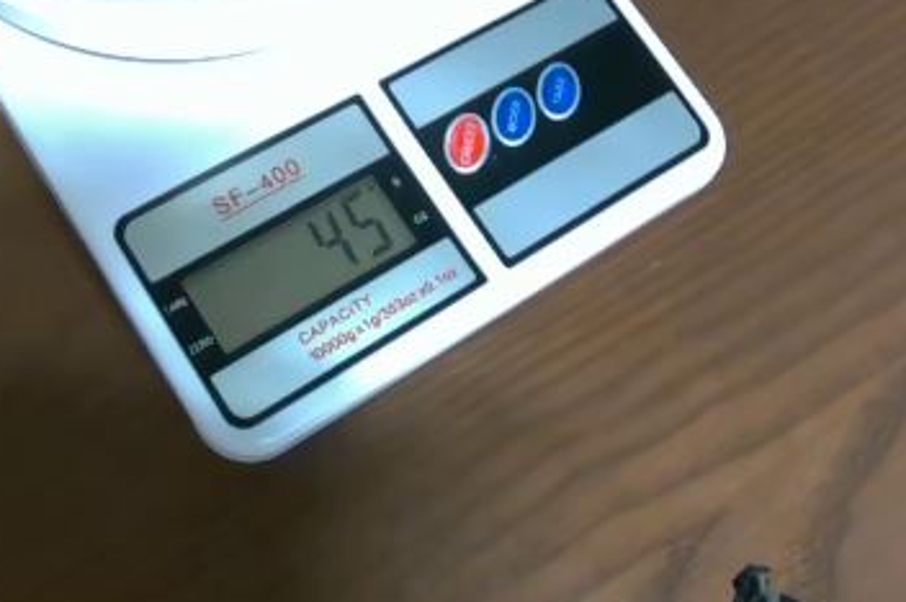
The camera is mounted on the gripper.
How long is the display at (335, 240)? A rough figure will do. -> About 51 mm.
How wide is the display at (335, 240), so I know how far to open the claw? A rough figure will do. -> About 19 mm.
